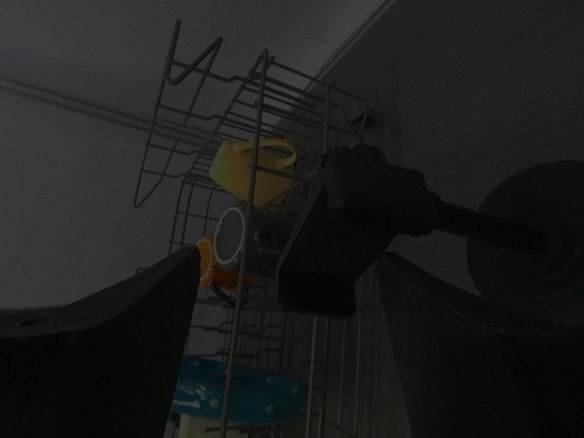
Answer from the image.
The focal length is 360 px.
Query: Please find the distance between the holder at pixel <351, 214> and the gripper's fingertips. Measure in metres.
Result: That's about 0.050 meters.
